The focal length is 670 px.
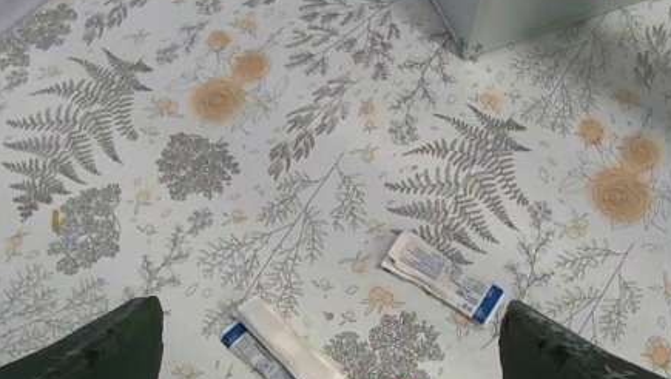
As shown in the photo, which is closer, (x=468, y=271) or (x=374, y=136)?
(x=468, y=271)

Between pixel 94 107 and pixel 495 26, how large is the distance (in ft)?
1.045

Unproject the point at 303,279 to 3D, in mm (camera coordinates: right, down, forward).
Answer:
(-23, 64, 464)

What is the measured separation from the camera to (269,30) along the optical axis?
559 millimetres

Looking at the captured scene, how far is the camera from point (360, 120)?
1.705 feet

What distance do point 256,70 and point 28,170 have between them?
0.192 meters

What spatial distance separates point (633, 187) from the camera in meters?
0.494

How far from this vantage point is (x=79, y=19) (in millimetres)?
565

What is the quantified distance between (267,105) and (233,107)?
27mm

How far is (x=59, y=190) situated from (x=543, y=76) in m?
0.386

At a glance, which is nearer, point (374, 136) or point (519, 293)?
point (519, 293)

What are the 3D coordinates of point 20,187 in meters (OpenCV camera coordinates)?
(-0.237, -0.001, 0.498)

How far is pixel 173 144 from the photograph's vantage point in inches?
20.19

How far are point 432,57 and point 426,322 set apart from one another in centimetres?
22.0

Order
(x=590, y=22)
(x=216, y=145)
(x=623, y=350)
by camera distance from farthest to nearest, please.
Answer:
(x=590, y=22), (x=216, y=145), (x=623, y=350)

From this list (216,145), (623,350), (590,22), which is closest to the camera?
(623,350)

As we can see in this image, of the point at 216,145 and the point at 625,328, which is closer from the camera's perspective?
the point at 625,328

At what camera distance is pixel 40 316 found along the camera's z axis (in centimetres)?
45.4

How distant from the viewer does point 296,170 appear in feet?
1.648

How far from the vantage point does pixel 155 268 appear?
469mm

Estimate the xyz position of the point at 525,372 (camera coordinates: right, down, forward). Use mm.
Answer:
(37, 35, 126)

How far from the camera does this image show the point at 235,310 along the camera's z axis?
44.2cm

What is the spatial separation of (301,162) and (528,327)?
38.8cm
